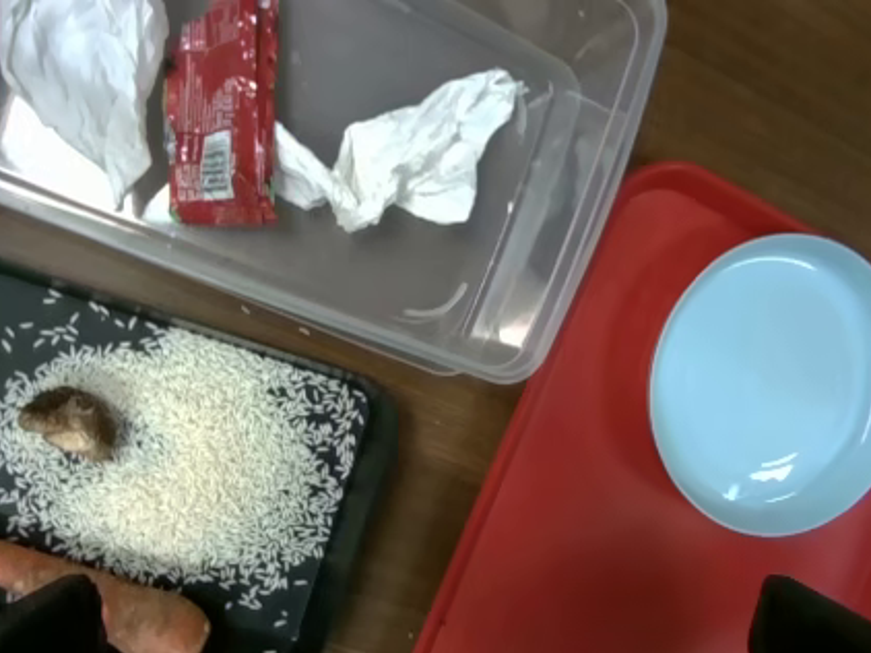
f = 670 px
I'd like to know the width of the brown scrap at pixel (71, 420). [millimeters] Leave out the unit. 31
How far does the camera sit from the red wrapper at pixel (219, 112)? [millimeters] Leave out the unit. 326
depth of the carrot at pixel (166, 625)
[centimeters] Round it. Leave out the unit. 33
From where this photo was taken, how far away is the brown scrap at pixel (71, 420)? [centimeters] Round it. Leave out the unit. 32
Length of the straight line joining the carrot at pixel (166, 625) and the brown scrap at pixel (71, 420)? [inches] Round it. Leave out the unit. 4
